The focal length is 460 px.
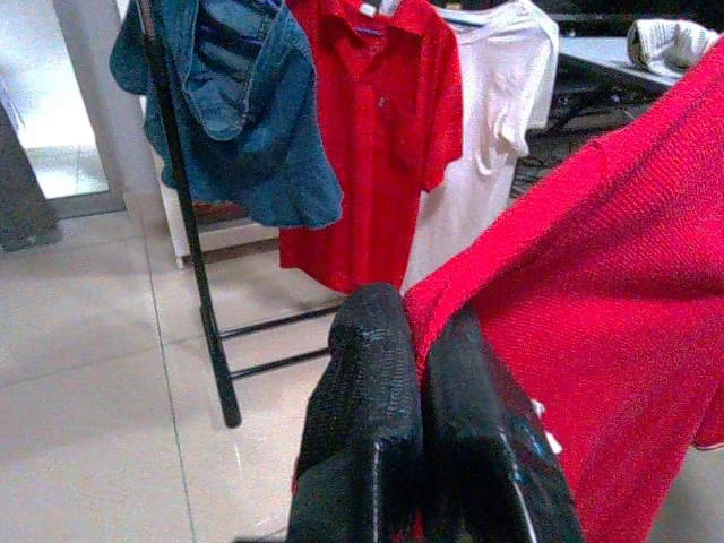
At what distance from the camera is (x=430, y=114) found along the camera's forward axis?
0.827 metres

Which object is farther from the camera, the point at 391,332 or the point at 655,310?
the point at 655,310

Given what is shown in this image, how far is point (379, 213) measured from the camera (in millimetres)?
958

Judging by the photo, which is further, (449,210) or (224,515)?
(449,210)

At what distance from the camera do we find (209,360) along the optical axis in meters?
1.076

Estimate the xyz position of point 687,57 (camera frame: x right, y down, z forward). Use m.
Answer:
(0.569, -0.377, 0.803)

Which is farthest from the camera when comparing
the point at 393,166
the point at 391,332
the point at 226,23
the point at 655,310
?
the point at 393,166

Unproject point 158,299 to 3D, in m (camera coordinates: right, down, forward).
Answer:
(-0.550, 0.077, 1.221)

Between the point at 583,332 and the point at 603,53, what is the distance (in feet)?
3.379

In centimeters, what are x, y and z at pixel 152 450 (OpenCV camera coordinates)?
(-41.9, 35.5, 89.8)

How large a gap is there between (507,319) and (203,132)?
78.9 cm

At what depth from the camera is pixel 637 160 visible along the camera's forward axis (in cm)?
8.0

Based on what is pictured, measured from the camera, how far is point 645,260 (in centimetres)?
9.4

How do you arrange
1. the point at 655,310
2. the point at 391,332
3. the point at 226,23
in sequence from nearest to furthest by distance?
the point at 391,332
the point at 655,310
the point at 226,23

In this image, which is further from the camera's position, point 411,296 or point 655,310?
point 655,310

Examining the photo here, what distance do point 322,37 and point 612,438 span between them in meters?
0.835

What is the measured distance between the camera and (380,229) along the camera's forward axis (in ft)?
3.204

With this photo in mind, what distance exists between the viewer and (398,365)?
6.4cm

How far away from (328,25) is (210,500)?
2.870ft

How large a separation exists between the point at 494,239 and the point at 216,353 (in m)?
1.045

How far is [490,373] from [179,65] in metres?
0.770

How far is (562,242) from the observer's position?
8.8cm

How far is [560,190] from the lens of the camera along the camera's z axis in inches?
3.12
